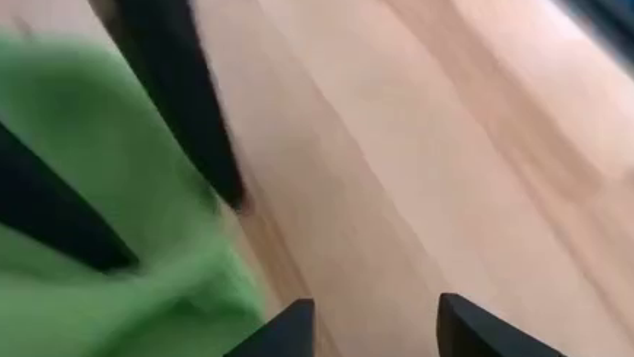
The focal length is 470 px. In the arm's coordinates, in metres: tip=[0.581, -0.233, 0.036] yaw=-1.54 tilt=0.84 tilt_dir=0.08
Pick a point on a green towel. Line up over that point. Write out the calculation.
Green towel: at (9, 328)
Spot straight below the gripper: (380, 343)
Offset right in the picture ~ -0.094 m
Offset up in the picture ~ 0.000 m
Picture right, in the arm's axes = (cos(yaw), sin(yaw)) = (cos(-1.54), sin(-1.54)) = (0.031, -1.000)
Picture up, in the arm's axes = (-sin(yaw), cos(yaw)) = (1.000, 0.031)
Move = offset right * picture right + offset up * picture up = -0.094 * (0.031, -1.000) + 0.000 * (1.000, 0.031) = (-0.003, 0.094) m
Goal = tip + move = (0.581, -0.233) + (-0.003, 0.094) = (0.578, -0.139) m
Length of the move = sqrt((-0.003)**2 + 0.094**2) = 0.094 m
Already lined up (within 0.02 m)? 0.094 >= 0.02, so no
